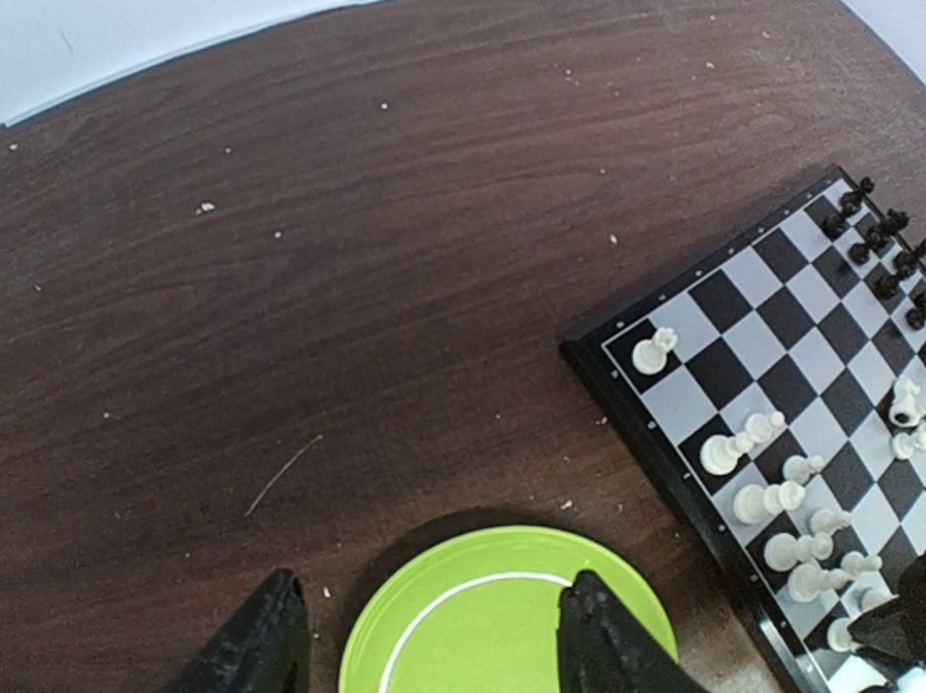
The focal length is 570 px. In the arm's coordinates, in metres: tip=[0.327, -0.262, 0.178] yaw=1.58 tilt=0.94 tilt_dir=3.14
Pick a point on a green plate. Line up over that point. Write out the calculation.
Green plate: pixel (463, 621)
Going straight down, the gripper lands at: (425, 597)
Offset right in the picture: about 0.017 m
Offset up in the picture: about -0.011 m
Picture right, in the arm's axes = (cos(yaw), sin(yaw)) = (cos(1.58), sin(1.58)) = (-0.009, 1.000)
Picture up, in the arm's axes = (-sin(yaw), cos(yaw)) = (-1.000, -0.009)
Move = offset right * picture right + offset up * picture up = 0.017 * (-0.009, 1.000) + (-0.011) * (-1.000, -0.009) = (0.011, 0.017) m
Goal = tip + move = (0.327, -0.262) + (0.011, 0.017) = (0.338, -0.245) m
Length of the move = sqrt(0.011^2 + 0.017^2) = 0.02025 m
Lined up before the move (within 0.02 m)? 0.02025 >= 0.02, so no
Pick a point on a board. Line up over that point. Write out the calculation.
Board: pixel (785, 330)
Going straight down, the gripper lands at: (425, 597)
Offset right in the picture: about 0.205 m
Offset up in the picture: about 0.128 m
Picture right, in the arm's axes = (cos(yaw), sin(yaw)) = (cos(1.58), sin(1.58)) = (-0.009, 1.000)
Picture up, in the arm's axes = (-sin(yaw), cos(yaw)) = (-1.000, -0.009)
Move = offset right * picture right + offset up * picture up = 0.205 * (-0.009, 1.000) + 0.128 * (-1.000, -0.009) = (-0.130, 0.204) m
Goal = tip + move = (0.327, -0.262) + (-0.130, 0.204) = (0.197, -0.058) m
Length of the move = sqrt((-0.130)^2 + 0.204^2) = 0.242 m
Lined up before the move (within 0.02 m)? 0.242 >= 0.02, so no
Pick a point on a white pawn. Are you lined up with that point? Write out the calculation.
White pawn: pixel (755, 500)
Going straight down, the gripper lands at: (425, 597)
Offset right in the picture: about 0.160 m
Offset up in the picture: about 0.035 m
Picture right, in the arm's axes = (cos(yaw), sin(yaw)) = (cos(1.58), sin(1.58)) = (-0.009, 1.000)
Picture up, in the arm's axes = (-sin(yaw), cos(yaw)) = (-1.000, -0.009)
Move = offset right * picture right + offset up * picture up = 0.160 * (-0.009, 1.000) + 0.035 * (-1.000, -0.009) = (-0.036, 0.160) m
Goal = tip + move = (0.327, -0.262) + (-0.036, 0.160) = (0.291, -0.102) m
Length of the move = sqrt((-0.036)^2 + 0.160^2) = 0.164 m
Lined up (within 0.02 m)? 0.164 >= 0.02, so no
